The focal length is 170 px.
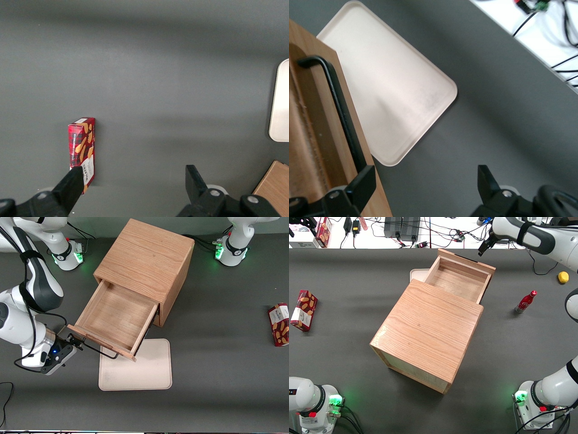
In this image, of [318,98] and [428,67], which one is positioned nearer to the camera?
[318,98]

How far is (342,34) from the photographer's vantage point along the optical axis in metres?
0.462

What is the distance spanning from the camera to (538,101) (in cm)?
43.3

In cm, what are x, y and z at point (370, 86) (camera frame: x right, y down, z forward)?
(-17.1, -5.9, 45.4)

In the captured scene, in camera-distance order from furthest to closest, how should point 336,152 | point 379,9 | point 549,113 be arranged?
point 379,9
point 549,113
point 336,152

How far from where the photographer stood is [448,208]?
431 millimetres

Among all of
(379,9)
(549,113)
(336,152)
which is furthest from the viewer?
(379,9)

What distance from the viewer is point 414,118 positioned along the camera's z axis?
445 millimetres

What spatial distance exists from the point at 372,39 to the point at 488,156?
16.83 inches

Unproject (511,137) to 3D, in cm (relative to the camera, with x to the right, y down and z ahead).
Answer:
(18.9, 7.3, 43.1)

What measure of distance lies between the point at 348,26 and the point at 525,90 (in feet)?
1.615

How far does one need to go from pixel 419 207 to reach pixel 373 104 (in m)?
0.286

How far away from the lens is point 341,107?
0.605ft

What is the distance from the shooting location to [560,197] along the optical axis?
0.090 m

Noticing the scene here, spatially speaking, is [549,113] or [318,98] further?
[549,113]

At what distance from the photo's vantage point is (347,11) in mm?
463

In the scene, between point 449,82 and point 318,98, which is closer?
point 318,98

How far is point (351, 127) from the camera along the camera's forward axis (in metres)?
0.187

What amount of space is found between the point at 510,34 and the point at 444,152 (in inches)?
13.57

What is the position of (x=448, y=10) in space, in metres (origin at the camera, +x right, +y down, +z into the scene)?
(0.033, -0.256, 0.453)

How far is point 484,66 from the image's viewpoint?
1.453 ft

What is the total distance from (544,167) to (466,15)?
43.1 centimetres

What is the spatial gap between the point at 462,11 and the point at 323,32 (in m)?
0.373
